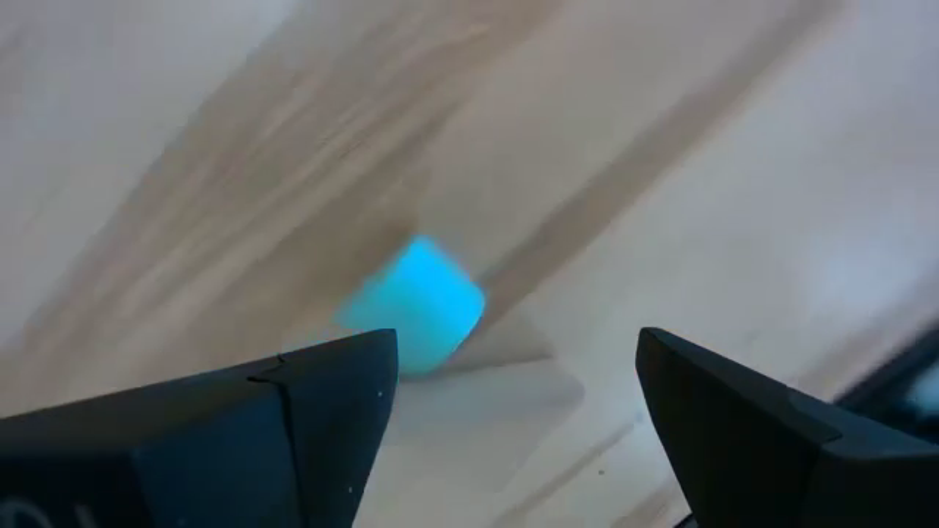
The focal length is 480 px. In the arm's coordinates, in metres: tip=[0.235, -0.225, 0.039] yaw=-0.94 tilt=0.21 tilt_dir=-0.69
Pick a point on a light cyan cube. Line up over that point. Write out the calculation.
Light cyan cube: at (418, 305)
Going straight down, the gripper lands at: (479, 289)
Offset right in the picture ≈ -0.021 m
Offset up in the picture ≈ -0.001 m
Picture right, in the arm's axes = (cos(yaw), sin(yaw)) = (cos(-0.94), sin(-0.94)) = (0.590, -0.808)
Picture up, in the arm's axes = (-sin(yaw), cos(yaw)) = (0.808, 0.590)
Move = offset right × picture right + offset up × picture up = -0.021 × (0.590, -0.808) + (-0.001) × (0.808, 0.590) = (-0.013, 0.016) m
Goal = tip + move = (0.235, -0.225) + (-0.013, 0.016) = (0.222, -0.209) m
Distance to move = √((-0.013)² + 0.016²) = 0.021 m
Lined up before moving (within 0.02 m)? 0.021 ≥ 0.02, so no
